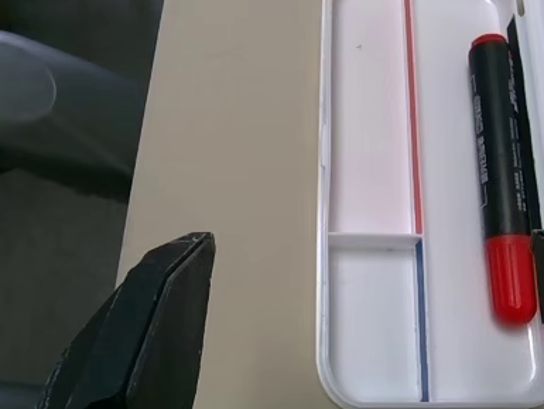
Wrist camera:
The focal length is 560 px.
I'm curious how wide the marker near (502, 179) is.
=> The estimated width of the marker near (502, 179) is 1.7 centimeters.
